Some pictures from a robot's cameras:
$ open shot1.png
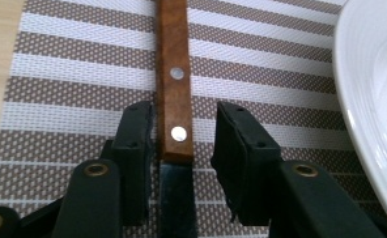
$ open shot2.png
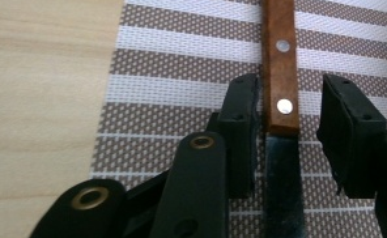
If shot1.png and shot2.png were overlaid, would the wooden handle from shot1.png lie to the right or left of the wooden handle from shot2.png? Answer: Left.
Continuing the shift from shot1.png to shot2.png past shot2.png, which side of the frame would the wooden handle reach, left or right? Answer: Right.
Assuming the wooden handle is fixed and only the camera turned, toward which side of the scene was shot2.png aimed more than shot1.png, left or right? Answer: Left.
